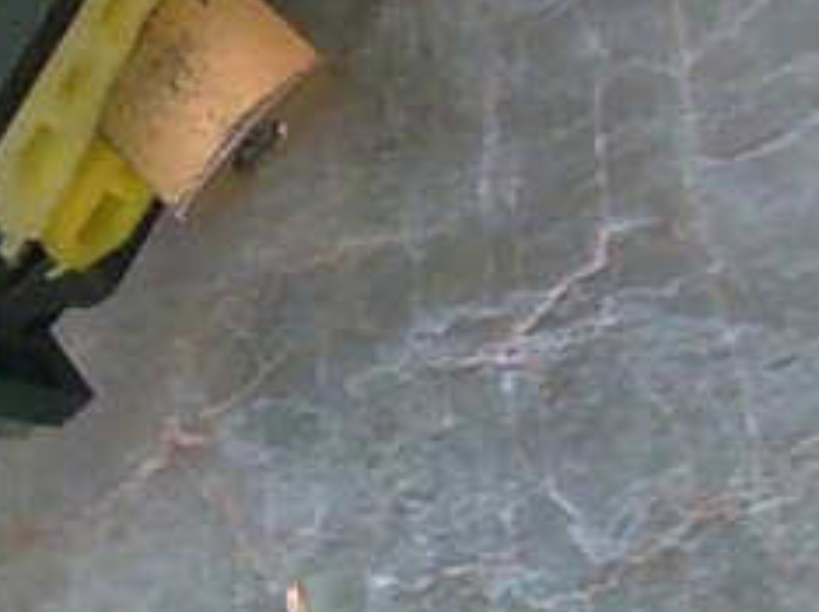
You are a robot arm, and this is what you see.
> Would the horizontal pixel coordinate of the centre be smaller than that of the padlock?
No
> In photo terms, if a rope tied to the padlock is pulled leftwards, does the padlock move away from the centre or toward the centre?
Away from the centre
